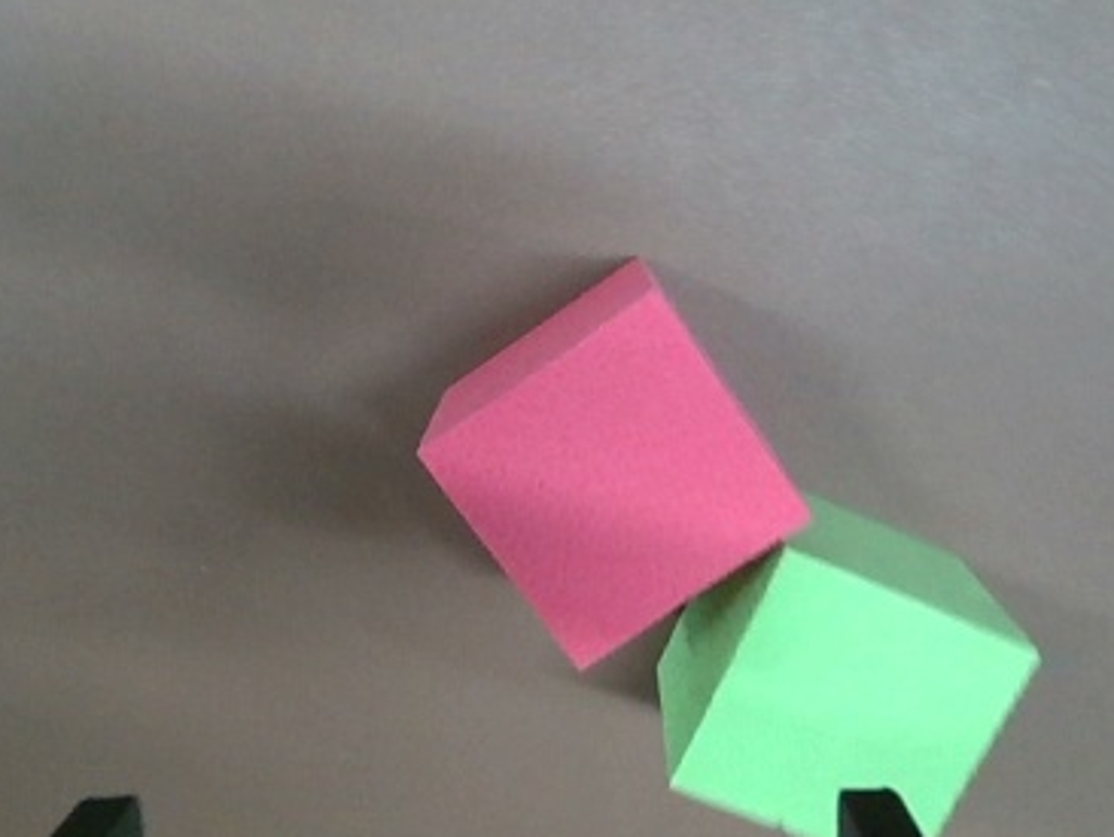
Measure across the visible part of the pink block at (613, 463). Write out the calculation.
Actual size ≈ 5.6 cm
Edge pixels: (491, 546), (726, 388)
Size in the image = sqrt((726 - 491)^2 + (546 - 388)^2) = 283 px
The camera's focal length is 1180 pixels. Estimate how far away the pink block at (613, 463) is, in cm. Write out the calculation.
Distance from the camera = focal length * actual size / size in the image = 1180 * 5.6 / 283 = 23.3 cm
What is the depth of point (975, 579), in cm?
28.7
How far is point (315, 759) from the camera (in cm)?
31.9
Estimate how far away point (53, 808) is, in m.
0.326
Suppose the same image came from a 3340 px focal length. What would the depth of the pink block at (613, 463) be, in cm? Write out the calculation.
Distance from the camera = focal length * actual size / size in the image = 3340 * 5.6 / 283 = 66.1 cm
